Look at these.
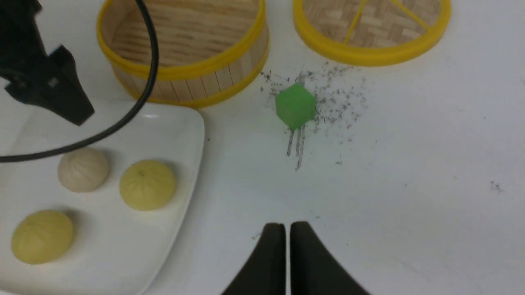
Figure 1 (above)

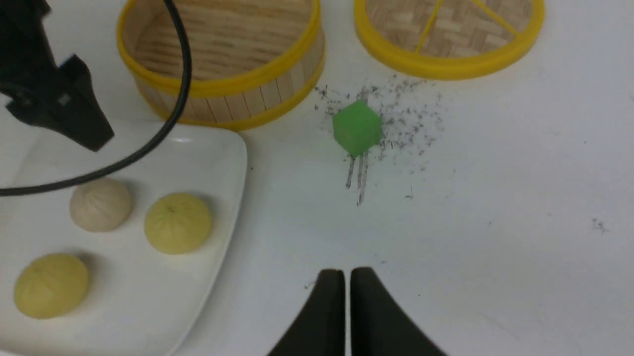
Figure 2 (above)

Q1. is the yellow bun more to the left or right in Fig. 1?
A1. left

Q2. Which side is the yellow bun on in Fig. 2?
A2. left

